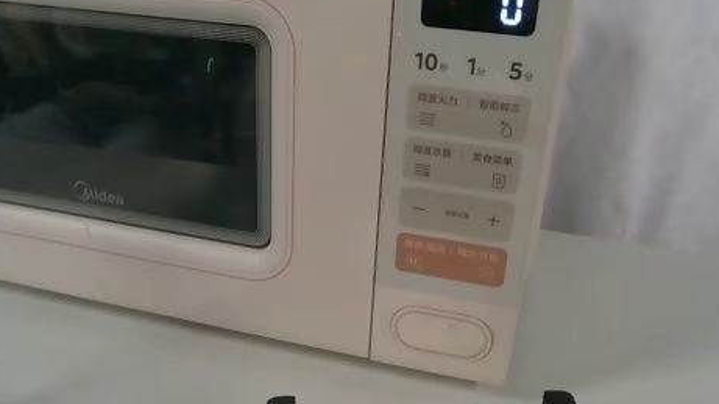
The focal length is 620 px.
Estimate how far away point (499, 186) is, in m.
0.31
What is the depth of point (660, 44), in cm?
60.1
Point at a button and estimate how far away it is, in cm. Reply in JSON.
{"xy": [442, 331], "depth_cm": 34.5}
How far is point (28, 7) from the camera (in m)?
0.33
